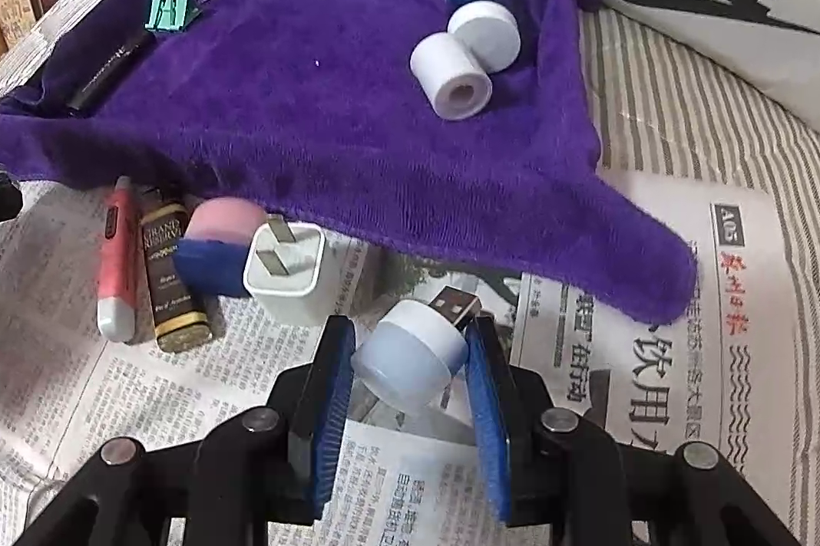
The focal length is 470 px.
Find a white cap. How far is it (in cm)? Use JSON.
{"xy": [452, 74], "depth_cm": 19.5}
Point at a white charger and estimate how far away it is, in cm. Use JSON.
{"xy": [284, 272], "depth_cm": 14.9}
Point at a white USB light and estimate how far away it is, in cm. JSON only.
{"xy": [413, 352], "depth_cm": 11.0}
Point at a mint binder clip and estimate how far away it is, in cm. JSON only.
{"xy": [166, 11], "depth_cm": 29.0}
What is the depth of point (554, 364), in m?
0.151
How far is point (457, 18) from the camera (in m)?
0.216
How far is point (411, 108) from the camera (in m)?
0.222
